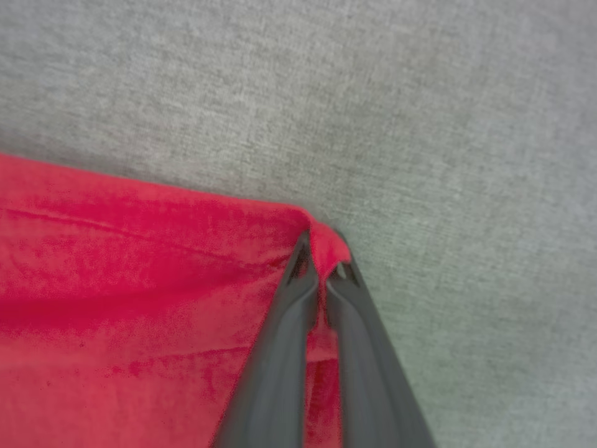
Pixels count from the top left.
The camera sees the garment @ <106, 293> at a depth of 92 mm.
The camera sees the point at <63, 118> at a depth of 86 mm.
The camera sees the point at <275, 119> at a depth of 90 mm.
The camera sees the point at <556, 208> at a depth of 102 mm.
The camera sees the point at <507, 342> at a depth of 107 mm.
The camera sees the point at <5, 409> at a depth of 92 mm.
